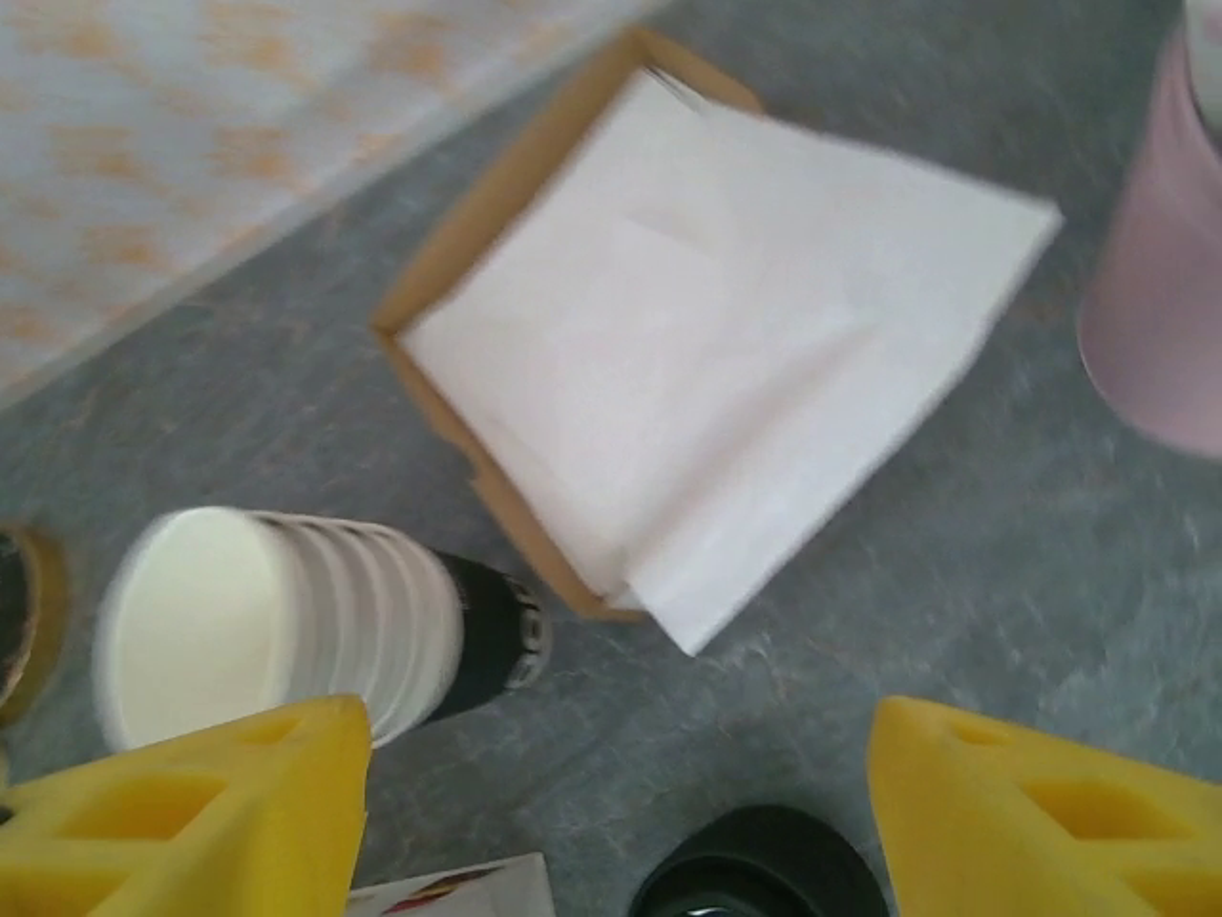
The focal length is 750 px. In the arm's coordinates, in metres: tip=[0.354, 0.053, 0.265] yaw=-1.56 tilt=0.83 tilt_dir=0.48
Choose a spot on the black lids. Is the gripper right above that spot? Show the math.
Black lids: pixel (755, 870)
Spot straight below the gripper: (890, 675)
Offset right in the image ≈ -0.042 m
Offset up in the image ≈ -0.064 m
Image right, in the arm's axes = (cos(yaw), sin(yaw)) = (cos(-1.56), sin(-1.56)) = (0.011, -1.000)
Image up, in the arm's axes = (-sin(yaw), cos(yaw)) = (1.000, 0.011)
Move = offset right · image right + offset up · image up = -0.042 · (0.011, -1.000) + (-0.064) · (1.000, 0.011) = (-0.064, 0.041) m
Goal = tip + move = (0.354, 0.053) + (-0.064, 0.041) = (0.290, 0.094) m
Distance to move = √((-0.064)² + 0.041²) = 0.076 m
Lined up (within 0.02 m)? 0.076 ≥ 0.02, so no
